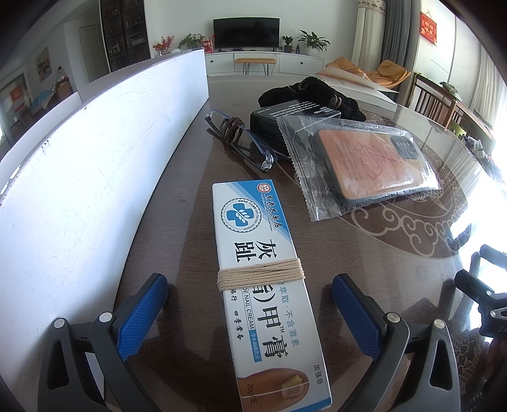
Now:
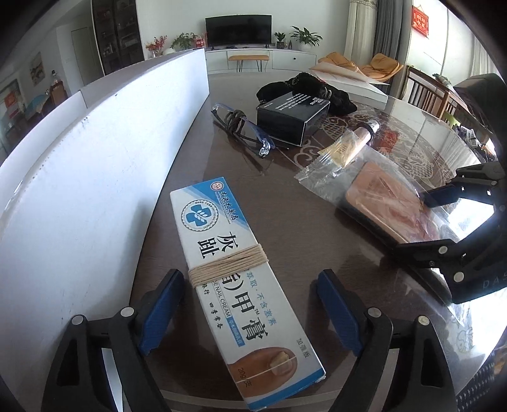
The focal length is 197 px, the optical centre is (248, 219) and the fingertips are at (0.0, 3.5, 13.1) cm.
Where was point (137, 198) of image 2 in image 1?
[124, 206]
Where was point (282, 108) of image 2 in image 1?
[279, 115]
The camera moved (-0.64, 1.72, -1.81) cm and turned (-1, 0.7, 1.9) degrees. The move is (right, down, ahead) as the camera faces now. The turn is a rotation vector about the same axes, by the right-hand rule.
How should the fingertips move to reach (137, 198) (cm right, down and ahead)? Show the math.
In image 1: (124, 206)
Lens distortion: too large to triangulate
Depth by eye ≈ 12.7 cm
Right of the camera ≈ -8.1 cm
Down from the camera ≈ -1.6 cm
Offset = (right, down, depth) - fingertips = (-8.1, -1.6, 12.7) - (0.0, 3.5, 13.1) = (-8.1, -5.1, -0.4) cm
If I closed now, would that point be between the fingertips? no
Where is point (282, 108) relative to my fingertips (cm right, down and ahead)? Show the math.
In image 1: (279, 115)
Lens distortion: too large to triangulate
Depth by eye ≈ 19.0 cm
Right of the camera ≈ 3.7 cm
Down from the camera ≈ -12.4 cm
Offset = (right, down, depth) - fingertips = (3.7, -12.4, 19.0) - (0.0, 3.5, 13.1) = (3.7, -15.9, 5.9) cm
If I closed now, would that point be between the fingertips? no
